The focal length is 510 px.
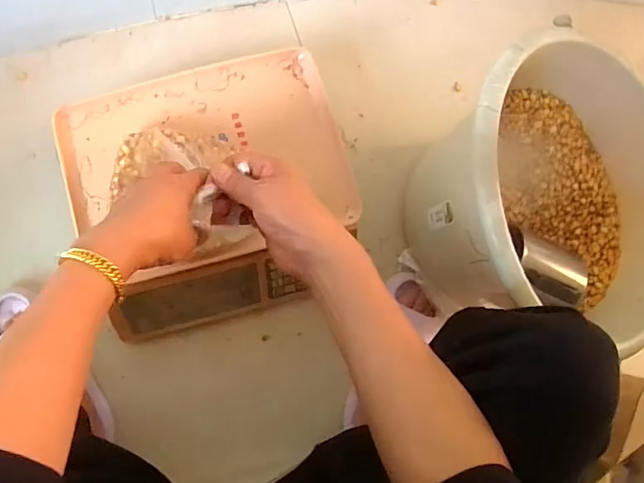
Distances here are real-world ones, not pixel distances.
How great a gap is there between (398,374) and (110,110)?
44.3 centimetres

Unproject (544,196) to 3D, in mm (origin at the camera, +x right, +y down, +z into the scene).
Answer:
(300, -59, 630)

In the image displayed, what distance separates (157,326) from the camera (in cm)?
64.3

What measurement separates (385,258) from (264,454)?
0.331 metres

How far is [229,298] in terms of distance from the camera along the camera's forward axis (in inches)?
25.80

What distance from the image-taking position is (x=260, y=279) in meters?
0.656

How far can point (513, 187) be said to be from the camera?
0.623m

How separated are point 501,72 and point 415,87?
1.103 feet

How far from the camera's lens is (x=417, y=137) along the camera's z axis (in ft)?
2.558

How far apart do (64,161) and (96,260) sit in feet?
1.039

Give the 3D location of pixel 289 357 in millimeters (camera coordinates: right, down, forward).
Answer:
(-43, 160, 700)

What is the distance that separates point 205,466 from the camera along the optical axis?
677 millimetres

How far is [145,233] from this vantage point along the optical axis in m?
0.329

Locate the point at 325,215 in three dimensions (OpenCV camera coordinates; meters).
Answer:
(0.003, -0.020, 0.395)

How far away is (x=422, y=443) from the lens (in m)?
0.322

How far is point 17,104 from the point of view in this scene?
25.29 inches
